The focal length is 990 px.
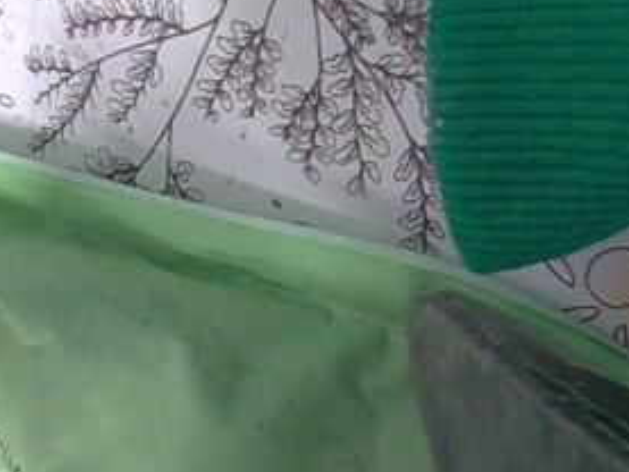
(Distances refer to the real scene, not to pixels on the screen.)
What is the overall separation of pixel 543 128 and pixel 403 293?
0.06 meters

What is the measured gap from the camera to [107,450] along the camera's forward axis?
0.15 metres

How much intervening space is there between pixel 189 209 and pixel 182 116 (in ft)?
0.05

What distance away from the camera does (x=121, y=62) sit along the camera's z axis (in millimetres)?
170

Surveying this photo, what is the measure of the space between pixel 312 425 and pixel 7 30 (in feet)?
0.31

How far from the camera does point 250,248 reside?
0.529ft

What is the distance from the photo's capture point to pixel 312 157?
6.22 inches

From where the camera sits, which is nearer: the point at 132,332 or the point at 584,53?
the point at 584,53

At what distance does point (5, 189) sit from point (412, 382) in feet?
0.27

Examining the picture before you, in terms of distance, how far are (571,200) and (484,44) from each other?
18 mm

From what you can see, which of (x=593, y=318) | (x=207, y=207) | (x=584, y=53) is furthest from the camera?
(x=207, y=207)

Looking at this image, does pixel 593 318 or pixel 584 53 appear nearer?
pixel 584 53

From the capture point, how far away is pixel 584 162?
102mm

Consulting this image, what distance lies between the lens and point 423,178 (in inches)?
5.93

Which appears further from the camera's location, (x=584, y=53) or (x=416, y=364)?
(x=416, y=364)

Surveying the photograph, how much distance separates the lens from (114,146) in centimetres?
17.6

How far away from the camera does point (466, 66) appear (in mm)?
107

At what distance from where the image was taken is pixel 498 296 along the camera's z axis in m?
0.15

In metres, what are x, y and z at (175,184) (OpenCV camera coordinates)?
(-0.025, -0.009, 0.172)

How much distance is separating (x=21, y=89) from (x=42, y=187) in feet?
0.07

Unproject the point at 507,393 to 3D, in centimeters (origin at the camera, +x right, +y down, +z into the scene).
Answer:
(2.1, 1.7, 11.4)

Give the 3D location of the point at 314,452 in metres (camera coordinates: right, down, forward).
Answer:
(-0.001, 0.032, 0.149)

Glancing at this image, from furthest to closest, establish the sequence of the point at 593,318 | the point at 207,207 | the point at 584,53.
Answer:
the point at 207,207 → the point at 593,318 → the point at 584,53
